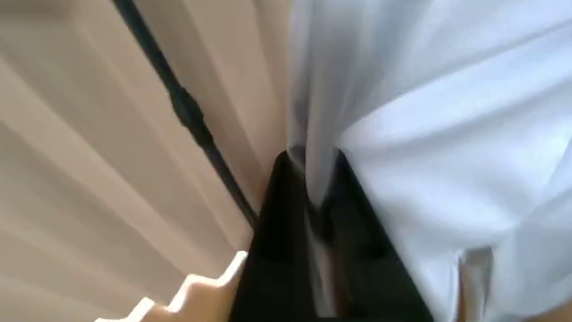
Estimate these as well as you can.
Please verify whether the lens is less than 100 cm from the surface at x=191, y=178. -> yep
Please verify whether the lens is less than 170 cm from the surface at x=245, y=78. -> yep
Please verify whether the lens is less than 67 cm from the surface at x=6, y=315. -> nope
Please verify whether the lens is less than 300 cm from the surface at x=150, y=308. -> yep
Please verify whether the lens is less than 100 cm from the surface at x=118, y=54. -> yep
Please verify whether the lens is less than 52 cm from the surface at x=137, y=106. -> nope
